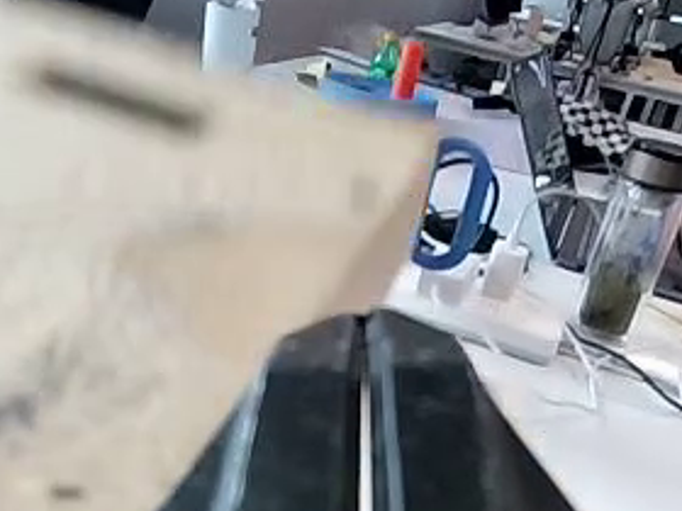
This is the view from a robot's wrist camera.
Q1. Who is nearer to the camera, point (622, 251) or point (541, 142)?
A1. point (622, 251)

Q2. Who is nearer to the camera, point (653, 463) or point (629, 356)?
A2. point (653, 463)

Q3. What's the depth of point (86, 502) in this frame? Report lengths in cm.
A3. 9

